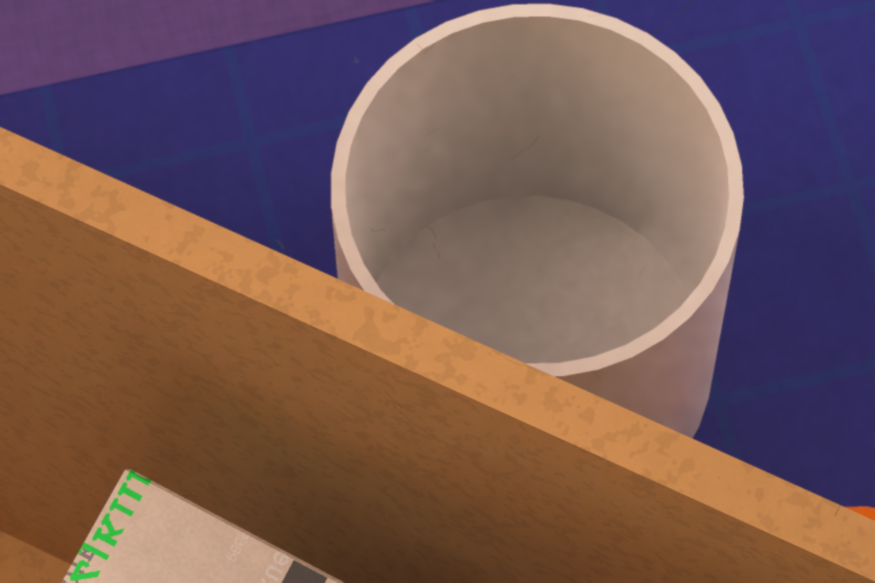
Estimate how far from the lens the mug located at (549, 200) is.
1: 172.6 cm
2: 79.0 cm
2
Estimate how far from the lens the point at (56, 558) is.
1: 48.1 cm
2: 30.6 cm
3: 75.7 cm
3
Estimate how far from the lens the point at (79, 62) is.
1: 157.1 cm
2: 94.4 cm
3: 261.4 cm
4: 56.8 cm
1
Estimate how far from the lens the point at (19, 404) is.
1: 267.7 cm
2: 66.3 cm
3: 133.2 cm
2
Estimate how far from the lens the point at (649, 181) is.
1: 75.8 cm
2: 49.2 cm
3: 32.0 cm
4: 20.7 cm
1
